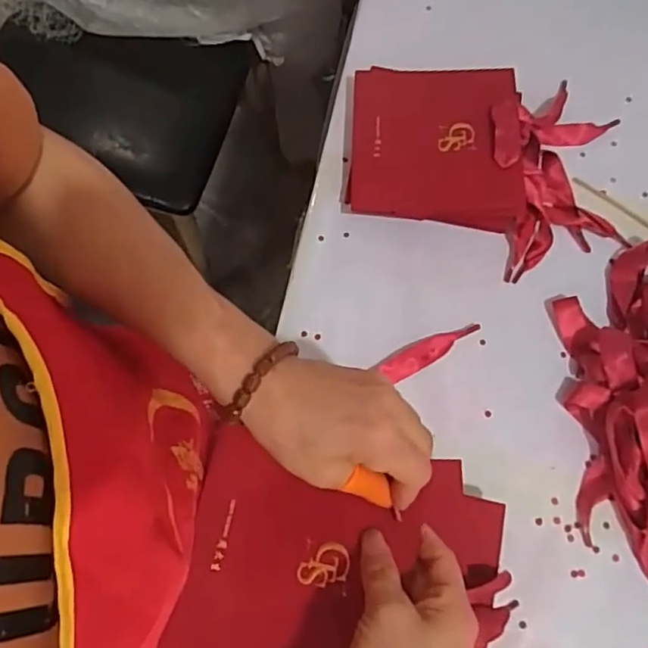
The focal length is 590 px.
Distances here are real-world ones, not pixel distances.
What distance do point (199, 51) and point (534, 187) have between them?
2.632 ft

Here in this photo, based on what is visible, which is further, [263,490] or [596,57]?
[596,57]

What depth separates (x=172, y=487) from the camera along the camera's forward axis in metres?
0.30

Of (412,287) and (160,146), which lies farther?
(160,146)

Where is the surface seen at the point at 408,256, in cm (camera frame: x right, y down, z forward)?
(7.1, -5.7, 49.6)

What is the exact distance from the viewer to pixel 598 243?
0.50 meters

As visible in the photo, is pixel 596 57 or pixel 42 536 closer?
pixel 42 536

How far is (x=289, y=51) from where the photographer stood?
3.820 ft

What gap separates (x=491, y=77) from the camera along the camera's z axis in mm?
512

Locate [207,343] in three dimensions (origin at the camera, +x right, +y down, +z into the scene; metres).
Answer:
(-0.060, 0.010, 0.302)

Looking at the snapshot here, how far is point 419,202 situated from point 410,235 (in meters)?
0.03

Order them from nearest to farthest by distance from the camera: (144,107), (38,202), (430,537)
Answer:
1. (38,202)
2. (430,537)
3. (144,107)

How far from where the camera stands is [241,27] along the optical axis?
102.8 cm

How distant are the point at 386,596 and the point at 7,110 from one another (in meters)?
0.29

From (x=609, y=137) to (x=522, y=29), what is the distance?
0.435 ft

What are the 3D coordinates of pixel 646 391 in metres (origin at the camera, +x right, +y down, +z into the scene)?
(0.233, 0.049, 0.425)

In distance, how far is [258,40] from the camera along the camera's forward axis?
42.72 inches

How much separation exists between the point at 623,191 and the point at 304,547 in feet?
1.35

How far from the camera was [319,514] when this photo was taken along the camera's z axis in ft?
1.17

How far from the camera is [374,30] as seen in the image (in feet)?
1.81

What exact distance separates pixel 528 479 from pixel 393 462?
197 mm

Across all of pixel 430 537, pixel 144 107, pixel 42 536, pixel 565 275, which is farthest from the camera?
pixel 144 107

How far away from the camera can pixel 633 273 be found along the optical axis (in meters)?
0.48
